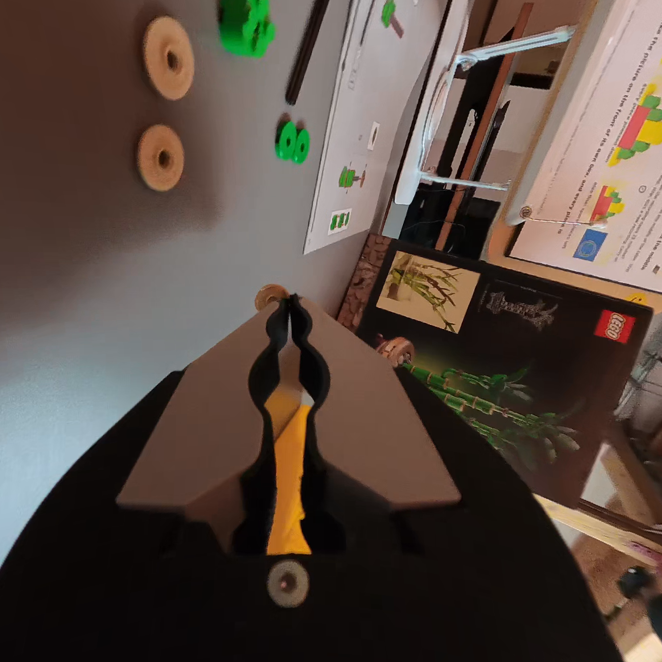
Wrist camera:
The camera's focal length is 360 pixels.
Relative to the surface at (412, 14), the surface at (449, 245) is further back by 137.2 centimetres.
The surface at (452, 543) lies at roughly 6.1 centimetres from the camera.
The image puts the surface at (64, 495) at a depth of 6.1 centimetres.
In camera coordinates, the surface at (420, 348) has a depth of 37.4 centimetres.
Along the camera's viewing axis, the surface at (389, 134) is 33.3 centimetres out.
